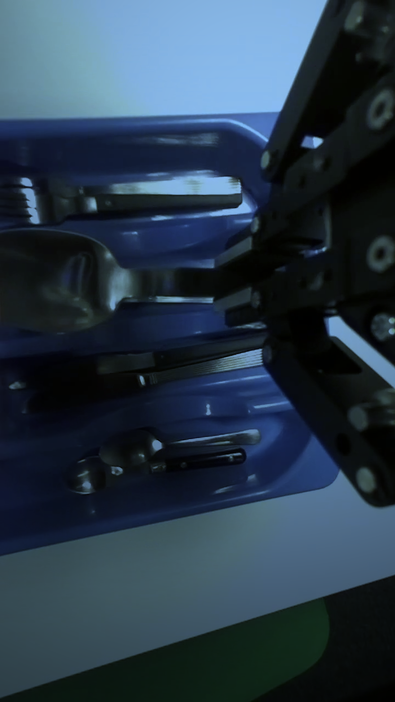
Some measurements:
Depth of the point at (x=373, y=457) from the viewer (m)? 0.081
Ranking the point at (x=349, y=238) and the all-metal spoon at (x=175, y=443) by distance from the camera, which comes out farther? all-metal spoon at (x=175, y=443)
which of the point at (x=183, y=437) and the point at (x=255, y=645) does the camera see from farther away point at (x=255, y=645)
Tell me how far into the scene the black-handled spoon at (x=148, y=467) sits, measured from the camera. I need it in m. 0.285
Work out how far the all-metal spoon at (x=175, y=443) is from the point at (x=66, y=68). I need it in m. 0.294
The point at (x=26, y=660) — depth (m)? 0.326
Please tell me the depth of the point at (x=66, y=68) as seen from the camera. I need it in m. 0.281
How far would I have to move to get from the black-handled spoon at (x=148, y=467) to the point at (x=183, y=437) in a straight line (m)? 0.035
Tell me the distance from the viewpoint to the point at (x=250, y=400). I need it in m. 0.311
